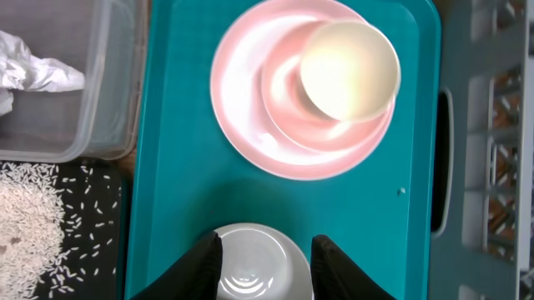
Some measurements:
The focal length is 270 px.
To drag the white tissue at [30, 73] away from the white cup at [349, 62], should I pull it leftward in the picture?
Yes.
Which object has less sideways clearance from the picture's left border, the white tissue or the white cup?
The white tissue.
